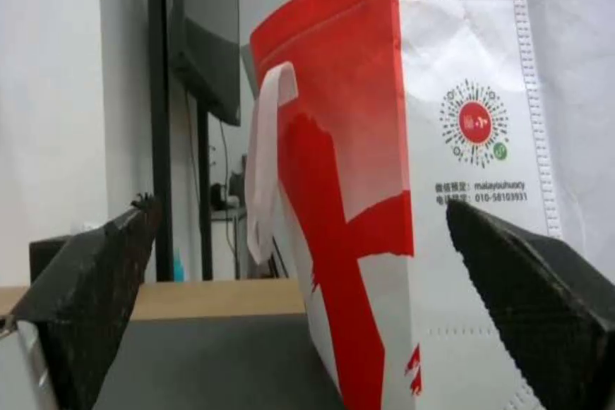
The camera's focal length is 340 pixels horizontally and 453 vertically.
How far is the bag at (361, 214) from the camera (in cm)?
25.0
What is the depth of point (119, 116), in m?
0.94
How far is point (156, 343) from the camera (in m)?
0.50
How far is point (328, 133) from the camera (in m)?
0.26
